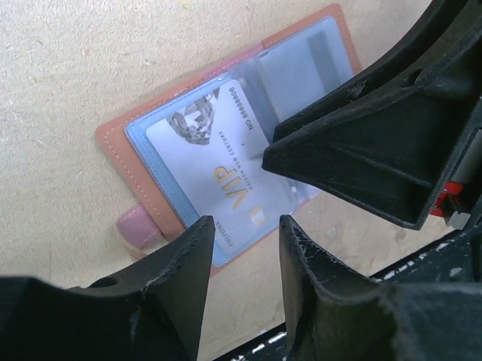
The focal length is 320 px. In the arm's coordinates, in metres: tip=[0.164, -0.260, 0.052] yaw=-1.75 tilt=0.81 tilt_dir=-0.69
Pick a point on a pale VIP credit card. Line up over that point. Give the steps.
Pale VIP credit card: at (211, 144)
Spot straight below the gripper: (220, 205)
Gap right in the image ≈ -0.005 m
Gap up in the image ≈ 0.035 m
Image right, in the arm's axes = (cos(yaw), sin(yaw)) = (cos(-1.75), sin(-1.75)) = (-0.178, -0.984)
Image up, in the arm's axes = (-sin(yaw), cos(yaw)) = (0.984, -0.178)
Move = gap right × image right + gap up × image up = -0.005 × (-0.178, -0.984) + 0.035 × (0.984, -0.178) = (0.035, -0.001) m
New position = tip + move = (0.164, -0.260) + (0.035, -0.001) = (0.199, -0.261) m
Length of the move = √(0.035² + (-0.001)²) = 0.035 m
Lined up to begin with (within 0.02 m)? 0.035 ≥ 0.02, so no
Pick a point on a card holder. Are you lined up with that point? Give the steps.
Card holder: at (279, 81)
Spot straight below the gripper: (220, 205)
Gap right in the image ≈ 0.037 m
Gap up in the image ≈ 0.070 m
Image right, in the arm's axes = (cos(yaw), sin(yaw)) = (cos(-1.75), sin(-1.75)) = (-0.178, -0.984)
Image up, in the arm's axes = (-sin(yaw), cos(yaw)) = (0.984, -0.178)
Move = gap right × image right + gap up × image up = 0.037 × (-0.178, -0.984) + 0.070 × (0.984, -0.178) = (0.062, -0.049) m
New position = tip + move = (0.164, -0.260) + (0.062, -0.049) = (0.226, -0.309) m
Length of the move = √(0.062² + (-0.049)²) = 0.079 m
Lined up (within 0.02 m)? 0.079 ≥ 0.02, so no
